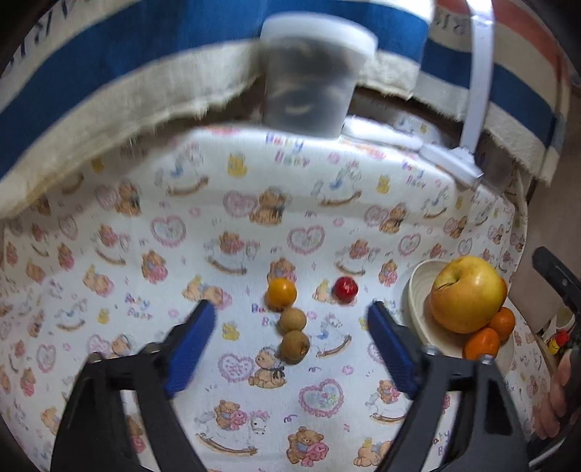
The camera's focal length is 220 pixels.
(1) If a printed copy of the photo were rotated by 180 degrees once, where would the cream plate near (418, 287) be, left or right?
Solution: Left
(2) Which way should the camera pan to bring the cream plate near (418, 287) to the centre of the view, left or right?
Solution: Right
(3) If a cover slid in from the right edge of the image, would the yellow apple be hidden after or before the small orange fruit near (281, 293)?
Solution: Before
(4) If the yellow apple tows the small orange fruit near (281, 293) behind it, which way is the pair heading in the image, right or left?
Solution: Right
